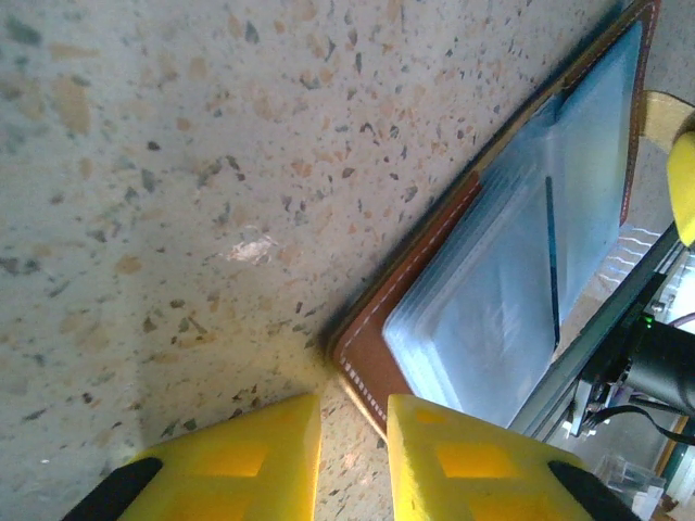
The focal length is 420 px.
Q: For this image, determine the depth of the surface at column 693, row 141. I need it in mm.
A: The surface at column 693, row 141 sits about 156 millimetres away.
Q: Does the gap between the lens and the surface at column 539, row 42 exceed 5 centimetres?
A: yes
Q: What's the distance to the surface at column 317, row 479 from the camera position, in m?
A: The depth is 0.103 metres.
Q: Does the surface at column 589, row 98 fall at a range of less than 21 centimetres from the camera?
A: yes
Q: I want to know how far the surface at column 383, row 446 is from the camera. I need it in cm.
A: Close to 12.3 centimetres.
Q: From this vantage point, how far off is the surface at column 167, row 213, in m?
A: About 0.057 metres.
